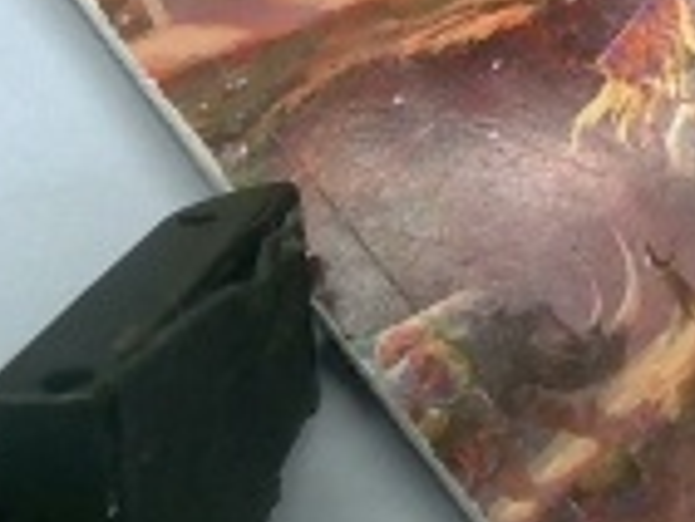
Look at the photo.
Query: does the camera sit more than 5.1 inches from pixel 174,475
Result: nope
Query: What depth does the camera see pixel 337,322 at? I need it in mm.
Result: around 100 millimetres
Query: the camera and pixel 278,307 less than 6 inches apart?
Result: yep
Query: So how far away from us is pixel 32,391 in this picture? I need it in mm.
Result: around 68 millimetres
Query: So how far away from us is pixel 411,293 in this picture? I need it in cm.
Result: around 10.4 centimetres
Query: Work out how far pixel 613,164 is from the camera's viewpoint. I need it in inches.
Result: around 4.3 inches
